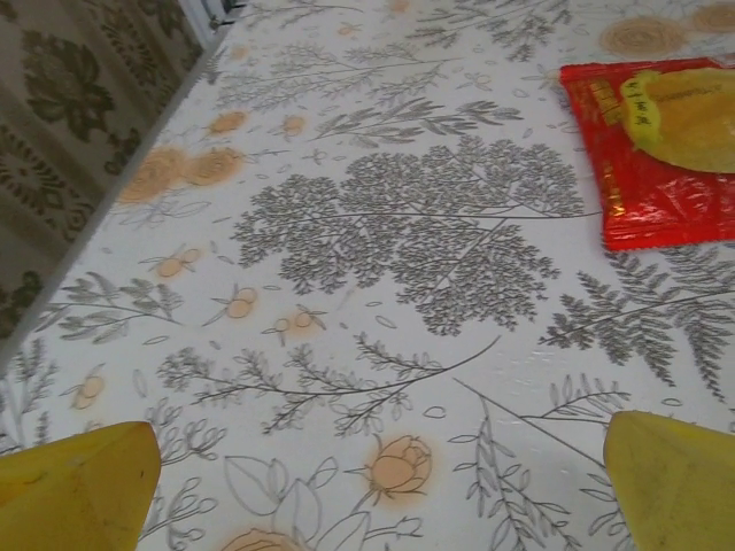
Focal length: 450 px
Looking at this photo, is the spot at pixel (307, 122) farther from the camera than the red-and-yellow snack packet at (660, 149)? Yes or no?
yes

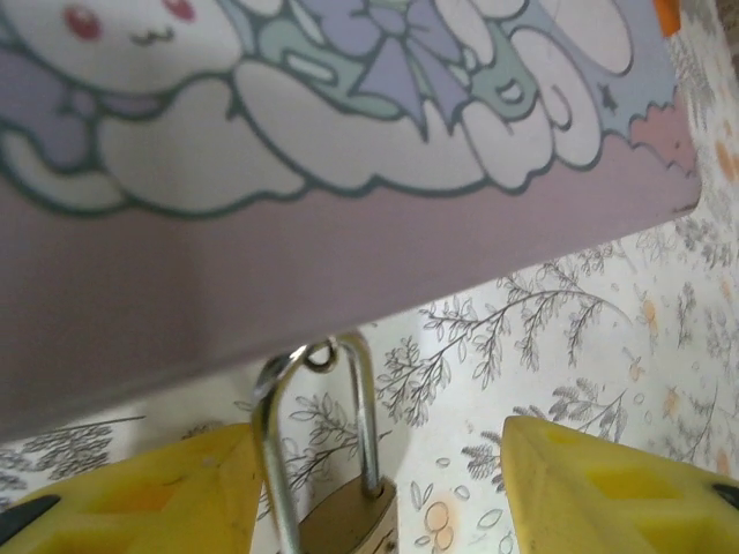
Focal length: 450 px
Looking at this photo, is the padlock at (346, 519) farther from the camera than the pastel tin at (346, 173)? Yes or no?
yes

